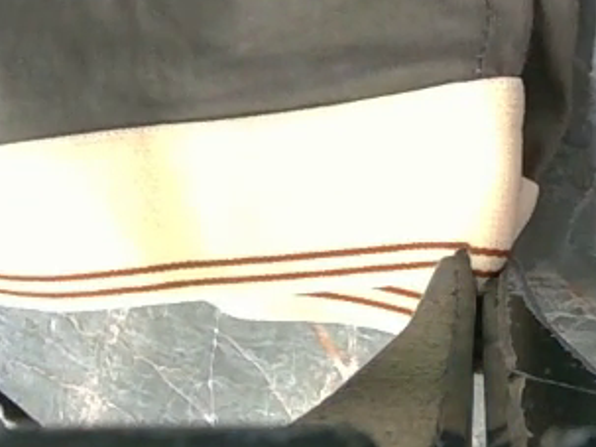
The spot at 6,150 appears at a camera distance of 0.214 metres.
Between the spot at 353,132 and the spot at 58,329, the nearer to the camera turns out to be the spot at 353,132.
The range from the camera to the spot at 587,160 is 0.143 metres.
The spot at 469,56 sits 0.148 metres from the camera.
